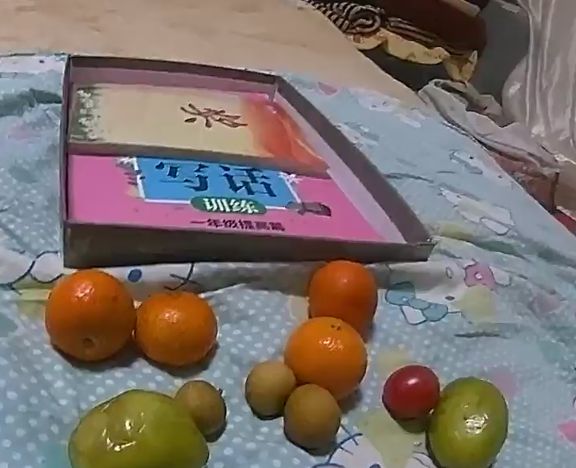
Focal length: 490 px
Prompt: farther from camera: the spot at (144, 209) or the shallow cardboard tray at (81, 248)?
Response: The spot at (144, 209).

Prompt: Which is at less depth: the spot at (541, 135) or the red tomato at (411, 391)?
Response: The red tomato at (411, 391) is closest.

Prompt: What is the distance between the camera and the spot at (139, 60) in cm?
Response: That's 46.5 cm.

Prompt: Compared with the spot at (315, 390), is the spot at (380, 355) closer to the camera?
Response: Nope.

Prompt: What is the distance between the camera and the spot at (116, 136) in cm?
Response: 34.5 cm or so.

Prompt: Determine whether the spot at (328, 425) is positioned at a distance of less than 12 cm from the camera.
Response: Nope.

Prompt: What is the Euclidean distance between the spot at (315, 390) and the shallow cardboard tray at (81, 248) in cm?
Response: Approximately 12.9 cm.

